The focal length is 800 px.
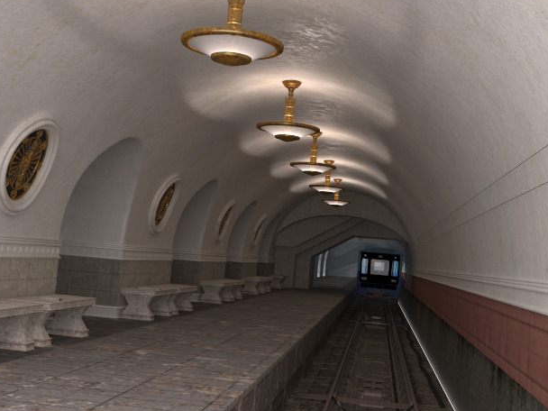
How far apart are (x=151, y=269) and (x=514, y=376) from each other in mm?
9026

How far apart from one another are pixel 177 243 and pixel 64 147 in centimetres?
960

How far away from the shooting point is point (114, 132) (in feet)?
36.6

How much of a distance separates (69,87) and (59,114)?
0.42m

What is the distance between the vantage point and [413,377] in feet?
55.3

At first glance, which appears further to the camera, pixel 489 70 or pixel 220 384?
pixel 220 384

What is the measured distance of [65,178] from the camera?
1046 centimetres

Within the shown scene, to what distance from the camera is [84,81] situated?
9.29 m

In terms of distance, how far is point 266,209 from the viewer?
2651 cm

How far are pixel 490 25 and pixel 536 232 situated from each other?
189 centimetres

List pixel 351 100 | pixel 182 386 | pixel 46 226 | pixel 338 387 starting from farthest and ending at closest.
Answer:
1. pixel 338 387
2. pixel 351 100
3. pixel 46 226
4. pixel 182 386

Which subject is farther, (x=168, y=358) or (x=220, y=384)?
(x=168, y=358)

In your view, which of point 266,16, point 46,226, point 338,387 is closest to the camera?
point 266,16

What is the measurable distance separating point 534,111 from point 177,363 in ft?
15.7

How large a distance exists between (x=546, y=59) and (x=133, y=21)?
5029mm

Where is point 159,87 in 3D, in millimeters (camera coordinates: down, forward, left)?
(-1633, 11039, 1596)

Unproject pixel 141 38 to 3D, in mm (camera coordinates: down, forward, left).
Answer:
(-1935, 9189, 1539)

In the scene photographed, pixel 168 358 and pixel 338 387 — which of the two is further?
pixel 338 387

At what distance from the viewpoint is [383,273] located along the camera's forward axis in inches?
1545

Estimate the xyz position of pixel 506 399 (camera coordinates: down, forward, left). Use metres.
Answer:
(2.03, 8.45, -2.43)

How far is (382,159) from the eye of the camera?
18039 millimetres

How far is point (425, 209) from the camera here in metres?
17.9

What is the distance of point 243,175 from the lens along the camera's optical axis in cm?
1986
